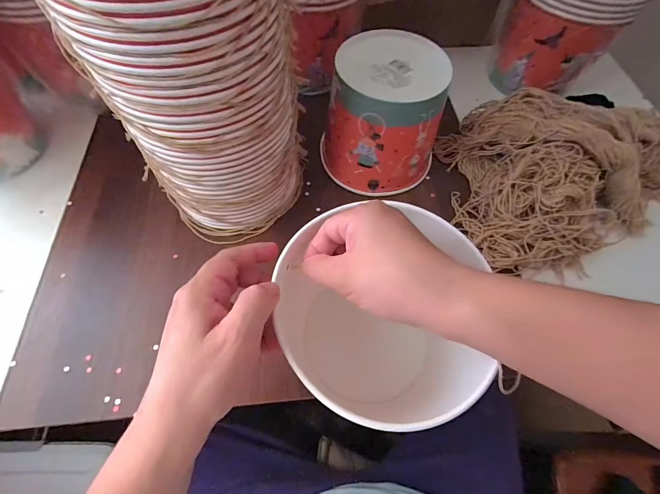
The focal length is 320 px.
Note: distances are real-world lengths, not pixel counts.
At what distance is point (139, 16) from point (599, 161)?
18.52 inches

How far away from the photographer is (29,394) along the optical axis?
0.305 m

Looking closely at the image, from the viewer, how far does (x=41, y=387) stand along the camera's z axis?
30.8 centimetres

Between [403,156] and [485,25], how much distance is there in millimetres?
330

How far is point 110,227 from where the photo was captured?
40.4 centimetres

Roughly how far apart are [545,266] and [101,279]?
0.523 meters

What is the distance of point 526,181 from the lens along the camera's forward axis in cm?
36.9

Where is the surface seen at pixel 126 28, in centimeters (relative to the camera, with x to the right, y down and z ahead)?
(-12.7, -13.6, 19.7)

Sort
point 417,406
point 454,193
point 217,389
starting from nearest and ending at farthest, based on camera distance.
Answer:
point 217,389 → point 417,406 → point 454,193

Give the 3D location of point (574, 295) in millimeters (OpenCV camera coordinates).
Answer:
(123, 24, 159)

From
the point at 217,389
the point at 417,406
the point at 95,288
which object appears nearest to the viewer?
the point at 217,389

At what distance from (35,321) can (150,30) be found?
12.83 inches

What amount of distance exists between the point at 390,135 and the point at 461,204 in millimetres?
145

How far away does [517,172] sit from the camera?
36.9 cm

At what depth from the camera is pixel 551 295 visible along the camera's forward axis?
0.158 m

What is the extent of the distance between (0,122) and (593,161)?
721mm

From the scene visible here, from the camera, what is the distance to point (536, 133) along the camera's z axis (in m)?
0.391

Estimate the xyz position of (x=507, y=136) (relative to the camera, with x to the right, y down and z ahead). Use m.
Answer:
(0.231, -0.144, 0.414)

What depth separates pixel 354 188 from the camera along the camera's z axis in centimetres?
42.8

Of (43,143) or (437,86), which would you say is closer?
(437,86)

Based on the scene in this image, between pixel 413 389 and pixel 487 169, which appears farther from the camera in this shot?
pixel 487 169

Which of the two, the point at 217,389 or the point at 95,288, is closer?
the point at 217,389

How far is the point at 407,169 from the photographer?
406 mm
